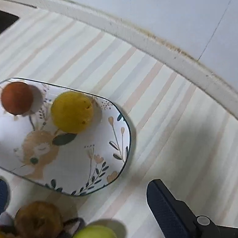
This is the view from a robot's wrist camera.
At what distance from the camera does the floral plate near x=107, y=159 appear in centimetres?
27.7 cm
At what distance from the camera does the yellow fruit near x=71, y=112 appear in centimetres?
24.6 cm
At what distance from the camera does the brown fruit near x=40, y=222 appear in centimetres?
19.3 cm
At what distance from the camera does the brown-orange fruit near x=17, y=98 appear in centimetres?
25.4 cm
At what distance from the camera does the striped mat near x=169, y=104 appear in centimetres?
34.2 cm
